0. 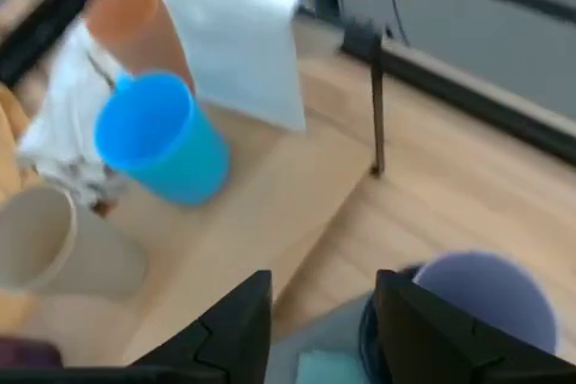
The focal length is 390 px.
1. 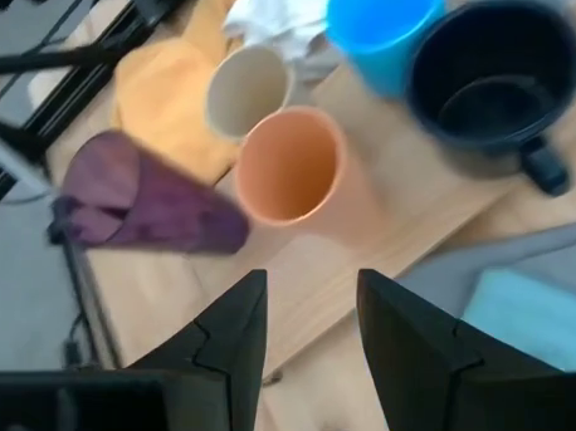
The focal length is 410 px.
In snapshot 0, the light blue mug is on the left.
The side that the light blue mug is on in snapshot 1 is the right.
